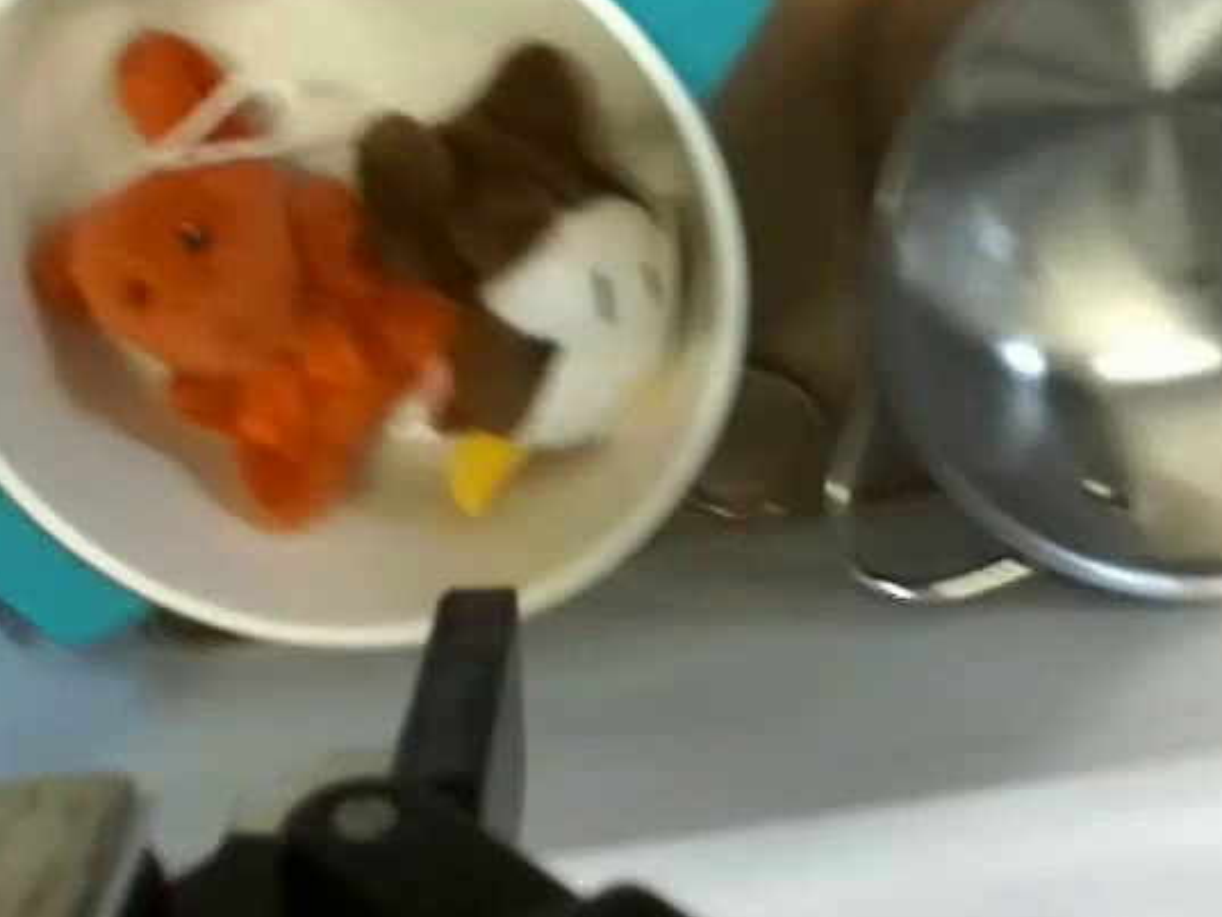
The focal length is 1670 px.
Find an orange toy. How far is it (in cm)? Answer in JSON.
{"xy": [219, 265], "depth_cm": 27.9}
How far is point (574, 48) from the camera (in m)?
0.273
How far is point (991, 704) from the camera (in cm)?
27.1
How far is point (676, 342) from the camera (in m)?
0.281
